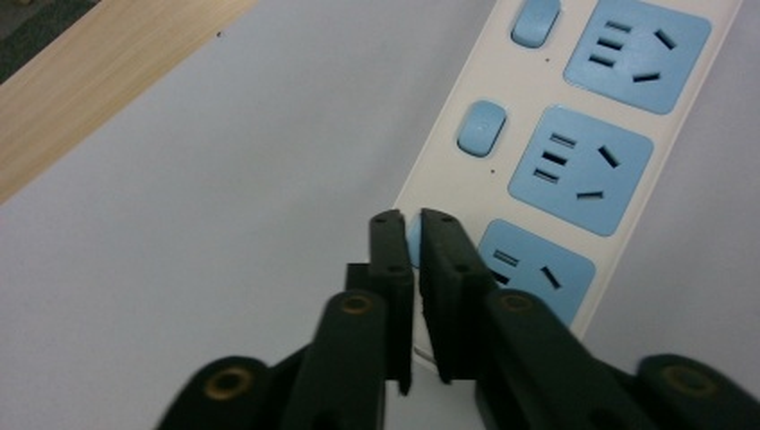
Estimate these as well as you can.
Which direction, left or right, would you tug the power strip to get it farther from the middle of the image?

right

Suppose the power strip and a cup placed at the exact middle of the image trade positions. Which way does the power strip travel, left or right?

left

